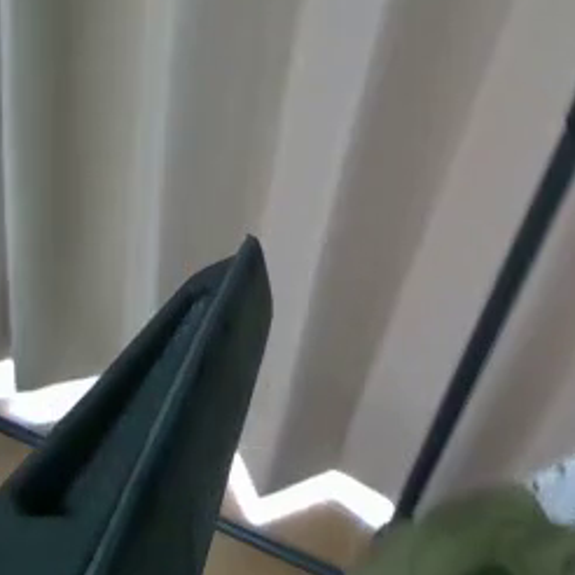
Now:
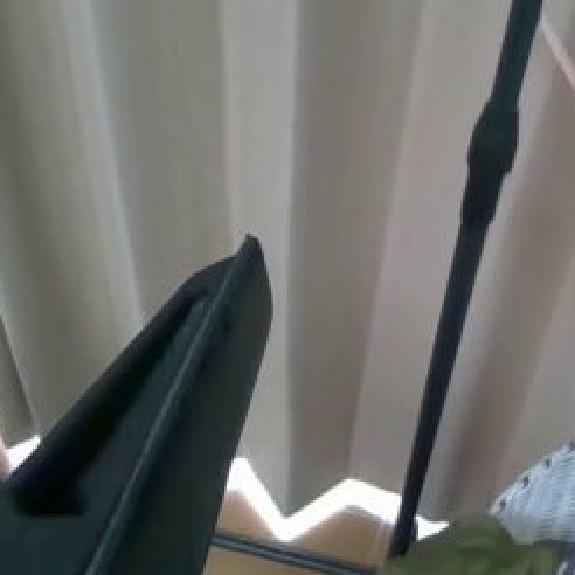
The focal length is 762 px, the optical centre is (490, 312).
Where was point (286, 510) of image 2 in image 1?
[264, 489]
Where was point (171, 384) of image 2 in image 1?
on the gripper
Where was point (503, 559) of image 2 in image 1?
[542, 533]
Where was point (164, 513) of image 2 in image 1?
on the gripper
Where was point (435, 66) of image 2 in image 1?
out of view
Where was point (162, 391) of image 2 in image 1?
on the gripper
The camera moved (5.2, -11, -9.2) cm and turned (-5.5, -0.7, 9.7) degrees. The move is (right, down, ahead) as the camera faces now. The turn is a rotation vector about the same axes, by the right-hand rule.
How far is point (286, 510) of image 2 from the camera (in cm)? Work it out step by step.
Match in image 1: (264, 489)
Lens distortion: small
Corrected for the turn = (264, 489) rotated by (5.5, 0.7, -9.7) degrees = (305, 447)
Shift in y = 447 − 510 = -63 px
Pixels from centre = 447 − 312 = 135 px
Depth = (focal length × move down − pixels from centre × move ahead) / shift = (762 × (-11) − 135 × (-9.2)) / (-63) = (-8382 − (-1242)) / (-63) = -7140 / (-63) = 113.3 cm
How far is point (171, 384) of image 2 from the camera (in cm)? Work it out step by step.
Match in image 1: it moves with the camera, so can't triangulate
Depth ≈ 14.9 cm
